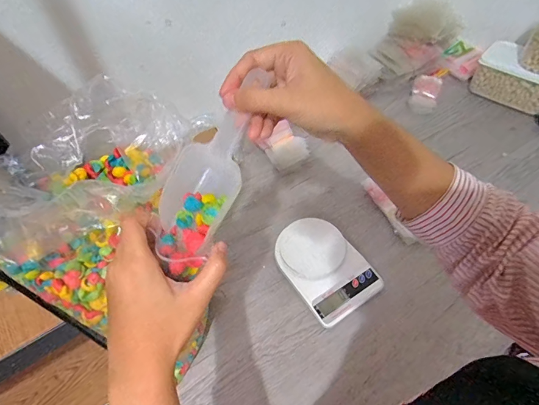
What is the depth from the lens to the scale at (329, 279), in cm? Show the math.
Opposite edges: (292, 222), (357, 308)
True span parallel to the image plane: about 18.5 cm
Span in pixels = sqrt((357 - 292)^2 + (308 - 222)^2) = 108 px
Focal length: about 340 px
Depth = focal length * true span / span in pixels = 340 * 18.5 / 108 = 58.2 cm
